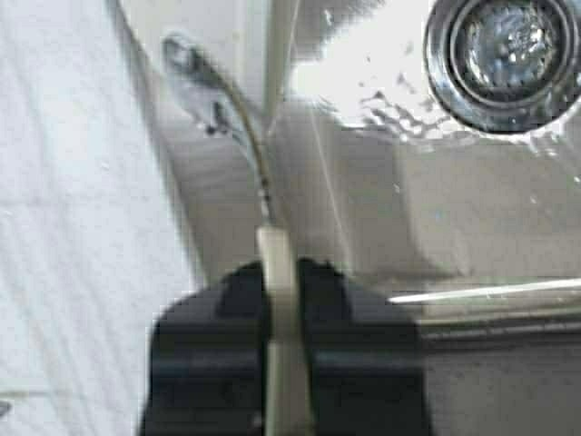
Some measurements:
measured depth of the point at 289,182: 41.1 cm
